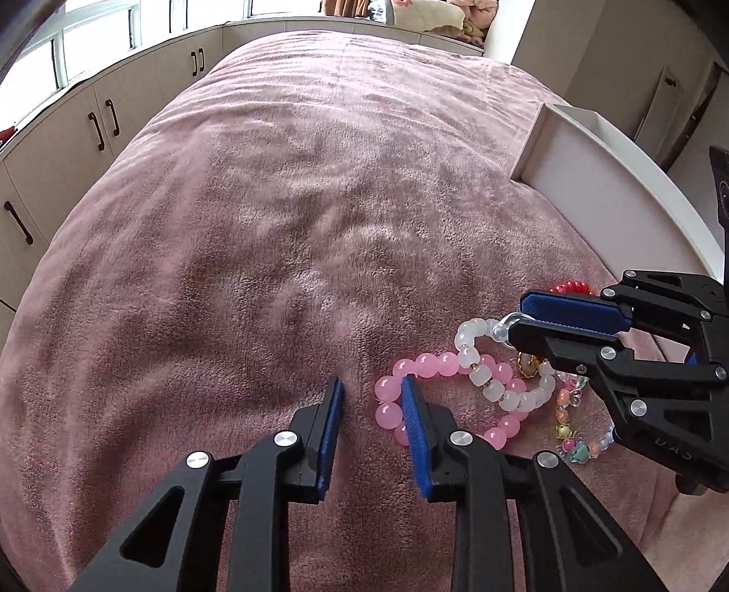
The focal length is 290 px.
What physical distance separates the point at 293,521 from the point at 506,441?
0.11m

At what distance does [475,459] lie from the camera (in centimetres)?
6.6

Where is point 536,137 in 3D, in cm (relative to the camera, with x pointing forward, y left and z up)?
(21.5, -16.5, 15.7)

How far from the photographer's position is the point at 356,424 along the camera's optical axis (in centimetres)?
11.4

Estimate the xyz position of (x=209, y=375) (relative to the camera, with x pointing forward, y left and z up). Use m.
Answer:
(0.110, 0.068, -0.034)

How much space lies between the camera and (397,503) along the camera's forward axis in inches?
3.90

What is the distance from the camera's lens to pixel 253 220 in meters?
0.16

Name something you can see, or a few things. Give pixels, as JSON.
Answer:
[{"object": "multicoloured bracelet", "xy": [573, 440]}, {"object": "pink bracelet", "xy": [429, 365]}, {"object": "red bracelet", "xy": [573, 286]}, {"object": "white bracelet", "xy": [495, 393]}, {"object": "white tray", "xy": [615, 195]}]

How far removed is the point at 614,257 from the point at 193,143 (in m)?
0.40

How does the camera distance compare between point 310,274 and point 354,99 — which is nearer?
point 310,274

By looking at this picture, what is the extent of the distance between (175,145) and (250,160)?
0.09 metres

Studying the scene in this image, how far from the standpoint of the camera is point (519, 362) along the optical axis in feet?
0.48

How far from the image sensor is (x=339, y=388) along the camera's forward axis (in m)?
0.11

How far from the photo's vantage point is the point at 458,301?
15.6 centimetres

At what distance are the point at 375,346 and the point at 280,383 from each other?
4.7 centimetres

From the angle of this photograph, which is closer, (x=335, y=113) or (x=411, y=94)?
(x=335, y=113)

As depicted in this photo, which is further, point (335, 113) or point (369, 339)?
point (335, 113)

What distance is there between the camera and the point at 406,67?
1.262 ft
